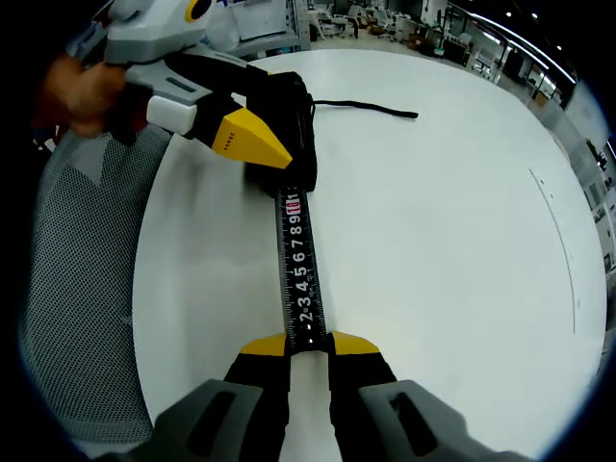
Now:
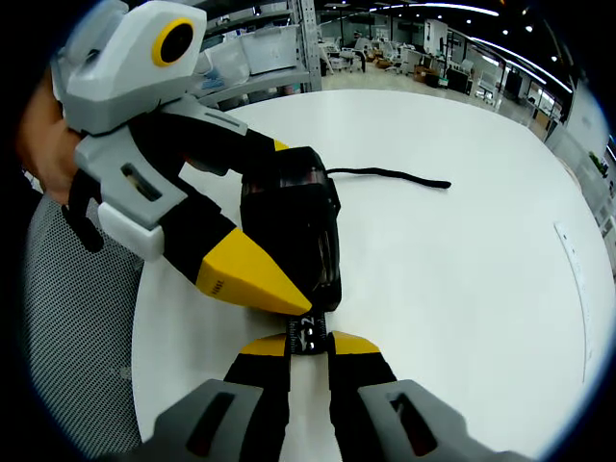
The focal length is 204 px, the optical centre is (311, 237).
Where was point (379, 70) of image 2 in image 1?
[372, 37]
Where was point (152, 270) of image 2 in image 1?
[159, 193]
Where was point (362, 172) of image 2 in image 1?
[339, 104]
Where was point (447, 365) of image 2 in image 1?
[420, 247]
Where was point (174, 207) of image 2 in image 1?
[205, 96]
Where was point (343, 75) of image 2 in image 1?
[334, 40]
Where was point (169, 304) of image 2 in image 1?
[175, 213]
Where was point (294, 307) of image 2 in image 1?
[280, 157]
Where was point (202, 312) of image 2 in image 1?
[205, 211]
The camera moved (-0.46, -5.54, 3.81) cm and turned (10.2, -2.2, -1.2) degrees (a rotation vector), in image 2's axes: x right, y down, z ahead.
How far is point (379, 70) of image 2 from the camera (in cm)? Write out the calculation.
Match in image 1: (372, 37)
Lens distortion: too large to triangulate
Depth ≈ 312.7 cm
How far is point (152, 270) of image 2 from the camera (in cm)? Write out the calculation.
Match in image 1: (159, 193)
Lens distortion: too large to triangulate
Depth ≈ 16.4 cm
